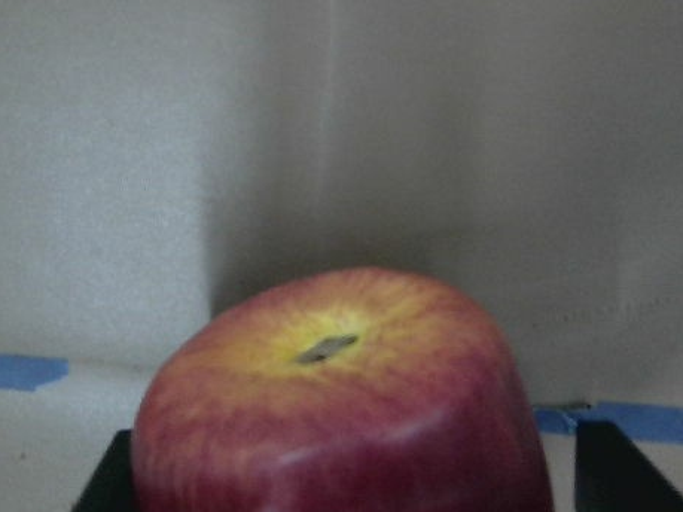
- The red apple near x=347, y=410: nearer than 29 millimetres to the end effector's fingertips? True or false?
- False
